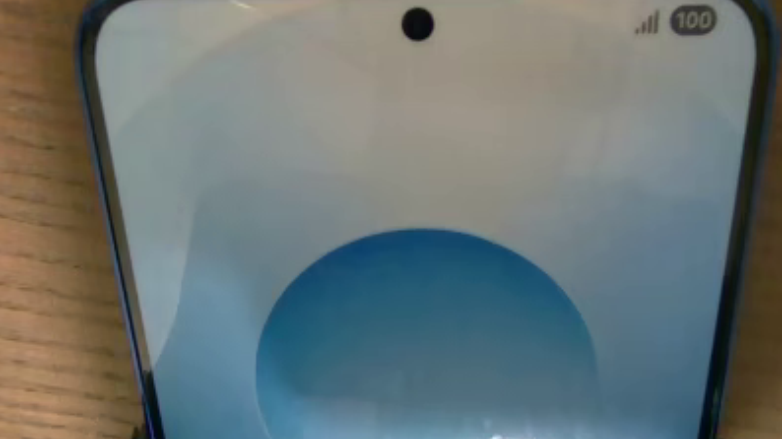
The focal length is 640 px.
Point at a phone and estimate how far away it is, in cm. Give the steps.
Pixel: (426, 156)
Opposite edges: (121, 287), (737, 287)
Apparent size = 737 - 121 = 616 px
Actual size ≈ 7.7 cm
Distance = focal length × actual size / apparent size = 640 × 7.7 / 616 = 8.0 cm
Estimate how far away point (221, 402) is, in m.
0.085
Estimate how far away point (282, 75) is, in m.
0.071
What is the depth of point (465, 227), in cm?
7.6
